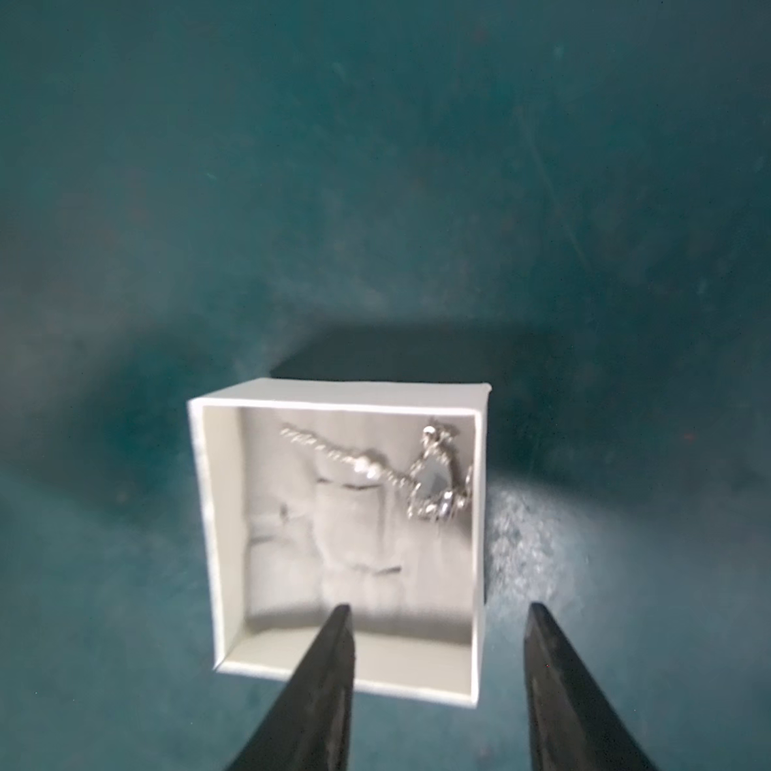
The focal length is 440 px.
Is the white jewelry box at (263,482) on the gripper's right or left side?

left

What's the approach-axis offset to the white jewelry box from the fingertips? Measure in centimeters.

4.9

